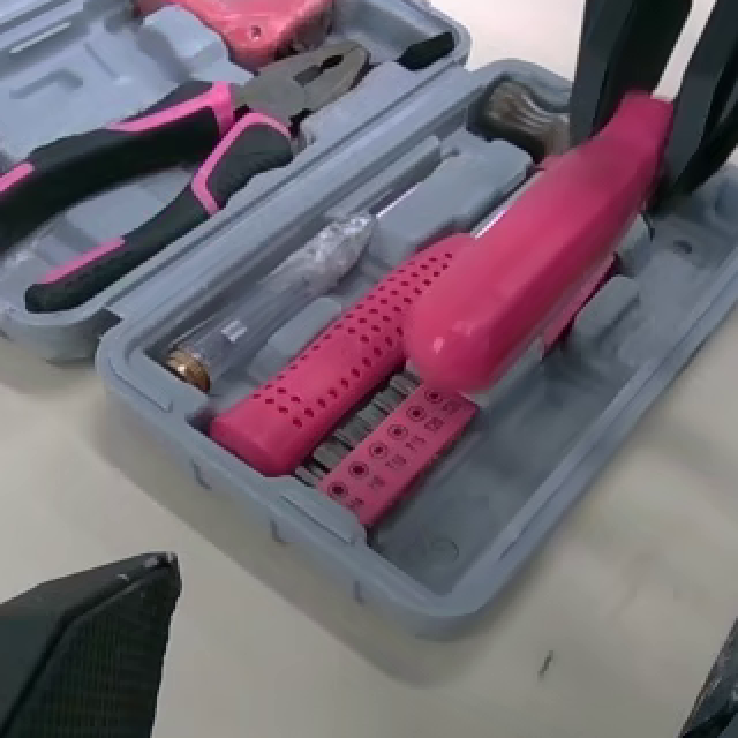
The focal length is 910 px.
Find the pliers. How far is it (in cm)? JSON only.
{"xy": [234, 130], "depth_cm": 27.9}
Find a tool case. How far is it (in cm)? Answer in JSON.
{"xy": [63, 61], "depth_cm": 30.8}
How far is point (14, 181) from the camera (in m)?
0.26
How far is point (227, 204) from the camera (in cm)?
26.9
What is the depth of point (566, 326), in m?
0.25
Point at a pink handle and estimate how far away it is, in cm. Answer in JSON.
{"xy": [524, 275], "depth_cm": 17.3}
